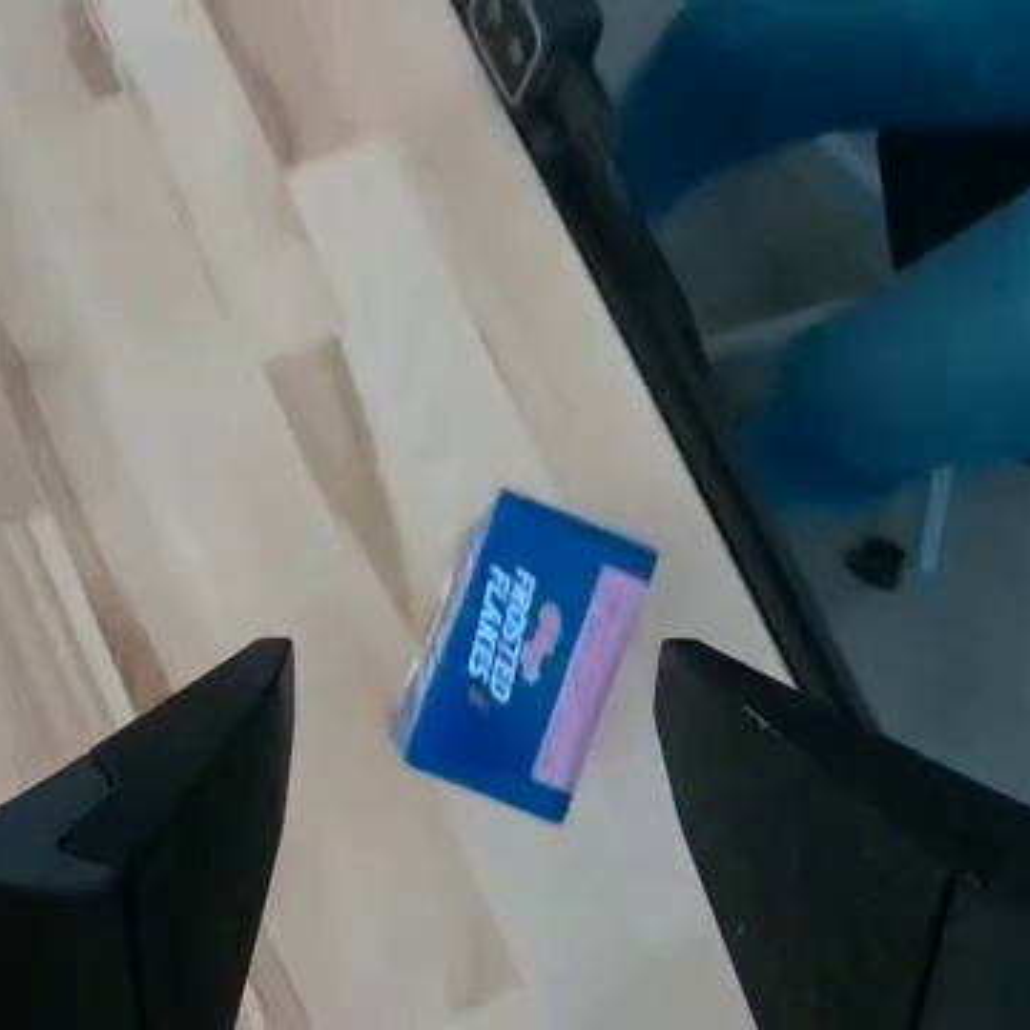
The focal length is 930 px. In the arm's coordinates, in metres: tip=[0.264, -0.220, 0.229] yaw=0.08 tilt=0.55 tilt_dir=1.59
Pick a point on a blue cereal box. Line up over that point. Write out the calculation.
Blue cereal box: at (527, 653)
Spot straight below the gripper: (430, 697)
Offset right in the image ≈ 0.023 m
Offset up in the image ≈ 0.010 m
Image right, in the arm's axes = (cos(yaw), sin(yaw)) = (cos(0.08), sin(0.08)) = (0.997, 0.080)
Image up, in the arm's axes = (-sin(yaw), cos(yaw)) = (-0.080, 0.997)
Move = offset right × image right + offset up × image up = 0.023 × (0.997, 0.080) + 0.010 × (-0.080, 0.997) = (0.022, 0.012) m
New position = tip + move = (0.264, -0.220) + (0.022, 0.012) = (0.286, -0.208) m
Length of the move = √(0.022² + 0.012²) = 0.025 m
Lined up before the move (within 0.02 m)? 0.025 ≥ 0.02, so no
